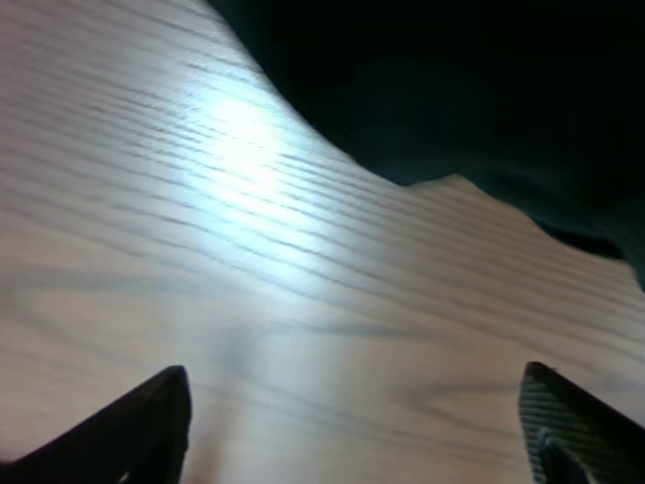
Question: the spot at 156,98 or the spot at 436,343 nearer to camera
Answer: spot at 156,98

Question: Has the spot at 175,132 got more than 0.085 meters of space between it and the camera? Return a boolean.
Answer: True

Question: By what amount is the spot at 278,409 deeper than the spot at 571,456? Answer in meters.
Answer: 0.161

